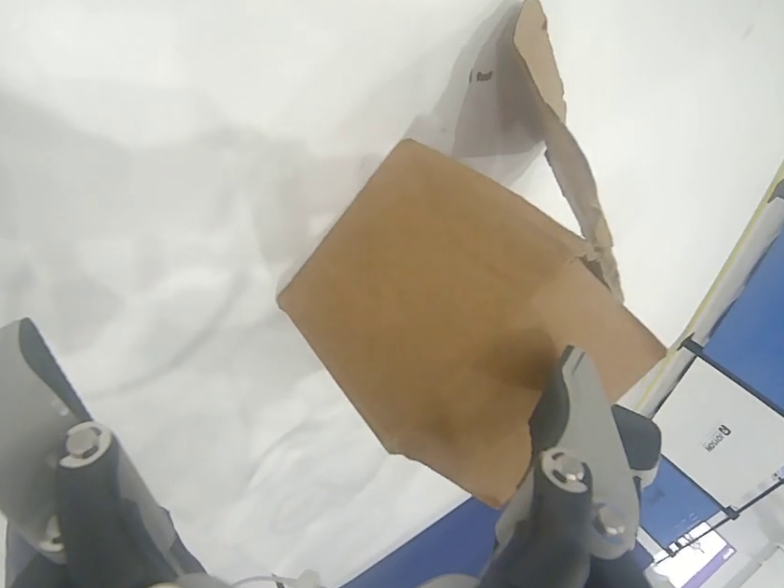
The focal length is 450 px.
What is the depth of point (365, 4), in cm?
12.9
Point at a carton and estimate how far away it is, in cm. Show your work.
Location: (447, 301)
Edges: (356, 409), (560, 225)
Apparent size = √((560 − 356)² + (409 − 225)²) = 275 px
Actual size ≈ 8.6 cm
Depth = focal length × actual size / apparent size = 450 × 8.6 / 275 = 14.1 cm
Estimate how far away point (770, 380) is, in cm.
298.1
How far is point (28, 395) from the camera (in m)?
0.088
